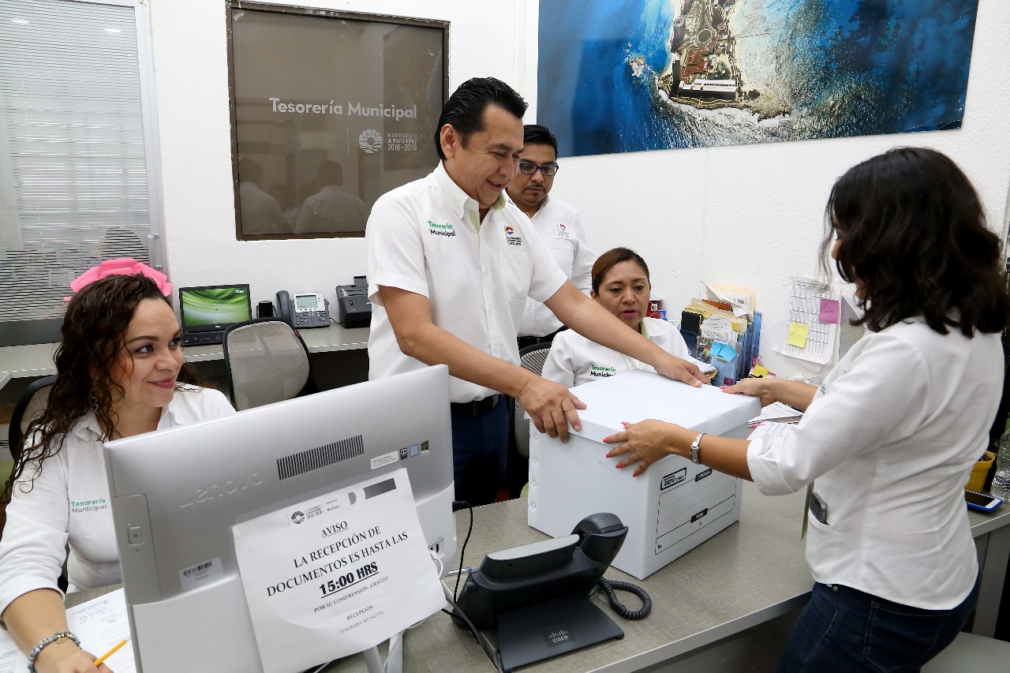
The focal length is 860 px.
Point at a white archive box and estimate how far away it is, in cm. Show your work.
Position in the image: (650, 494)
Edges: (529, 499), (760, 411)
Apparent size = √((760 − 529)² + (499 − 411)²) = 247 px
Physical size ≈ 44.1 cm
Distance = focal length × physical size / apparent size = 860 × 44.1 / 247 = 153.5 cm
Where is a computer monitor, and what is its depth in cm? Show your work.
Position in the image: (212, 312)
Edges: (182, 324), (248, 294)
Apparent size = √((248 − 182)² + (324 − 294)²) = 72 px
Physical size ≈ 26.2 cm
Distance = focal length × physical size / apparent size = 860 × 26.2 / 72 = 312.9 cm
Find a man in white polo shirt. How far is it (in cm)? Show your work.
Position in the image: (478, 287)
Edges: (450, 96), (493, 499)
Apparent size = √((493 − 450)² + (499 − 96)²) = 405 px
Physical size ≈ 88.4 cm
Distance = focal length × physical size / apparent size = 860 × 88.4 / 405 = 187.7 cm
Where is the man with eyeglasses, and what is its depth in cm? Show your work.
Position in the image: (548, 227)
Edges: (540, 125), (554, 337)
Apparent size = √((554 − 540)² + (337 − 125)²) = 212 px
Physical size ≈ 71.1 cm
Distance = focal length × physical size / apparent size = 860 × 71.1 / 212 = 288.4 cm
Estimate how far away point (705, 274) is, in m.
2.681
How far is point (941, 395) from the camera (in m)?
1.271
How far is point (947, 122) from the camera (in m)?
2.007
